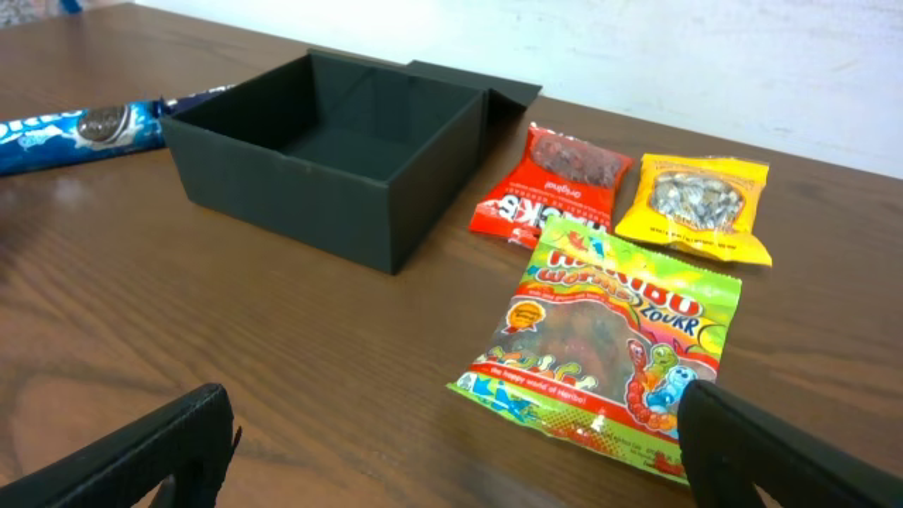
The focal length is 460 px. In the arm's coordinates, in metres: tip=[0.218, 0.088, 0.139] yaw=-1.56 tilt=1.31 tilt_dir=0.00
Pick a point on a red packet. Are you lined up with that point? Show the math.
Red packet: pixel (553, 195)
Spot straight below the gripper: below the picture
Offset right in the picture ≈ 0.090 m
Offset up in the picture ≈ 0.273 m
Picture right, in the arm's axes = (cos(yaw), sin(yaw)) = (cos(-1.56), sin(-1.56)) = (0.011, -1.000)
Picture up, in the arm's axes = (-sin(yaw), cos(yaw)) = (1.000, 0.011)
Move = offset right × picture right + offset up × picture up = 0.090 × (0.011, -1.000) + 0.273 × (1.000, 0.011) = (0.274, -0.087) m
Goal = tip + move = (0.218, 0.088) + (0.274, -0.087) = (0.492, 0.001) m
Length of the move = √(0.274² + (-0.087)²) = 0.287 m
Lined up (within 0.02 m)? 0.287 ≥ 0.02, so no
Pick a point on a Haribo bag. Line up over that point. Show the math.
Haribo bag: pixel (607, 346)
Spot straight below the gripper: below the picture
Offset right in the picture ≈ 0.098 m
Offset up in the picture ≈ 0.126 m
Picture right, in the arm's axes = (cos(yaw), sin(yaw)) = (cos(-1.56), sin(-1.56)) = (0.011, -1.000)
Picture up, in the arm's axes = (-sin(yaw), cos(yaw)) = (1.000, 0.011)
Move = offset right × picture right + offset up × picture up = 0.098 × (0.011, -1.000) + 0.126 × (1.000, 0.011) = (0.127, -0.097) m
Goal = tip + move = (0.218, 0.088) + (0.127, -0.097) = (0.345, -0.009) m
Length of the move = √(0.127² + (-0.097)²) = 0.160 m
Lined up already (within 0.02 m)? 0.160 ≥ 0.02, so no
